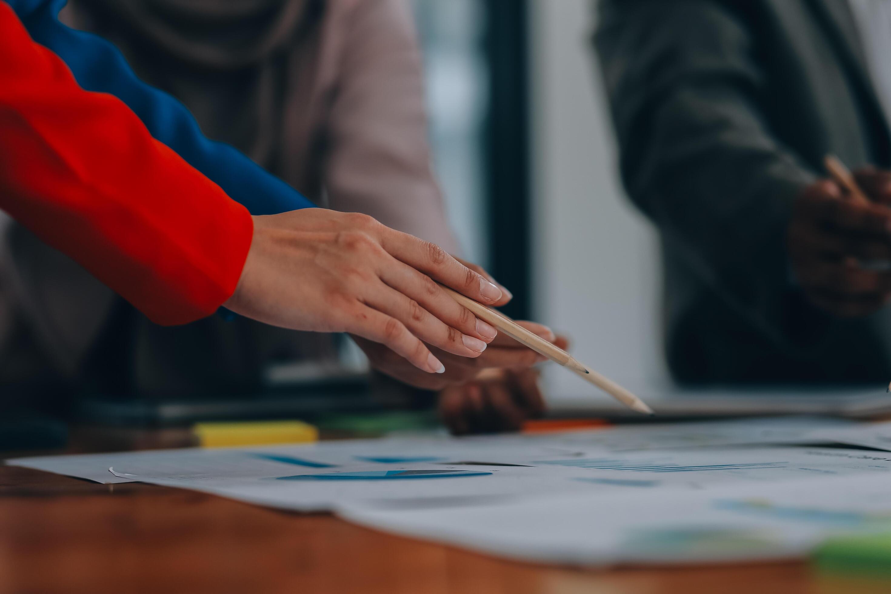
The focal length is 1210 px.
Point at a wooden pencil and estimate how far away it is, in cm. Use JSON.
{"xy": [549, 351], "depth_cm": 70.8}
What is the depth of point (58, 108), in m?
0.657
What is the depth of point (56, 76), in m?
0.666
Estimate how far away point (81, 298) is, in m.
1.060
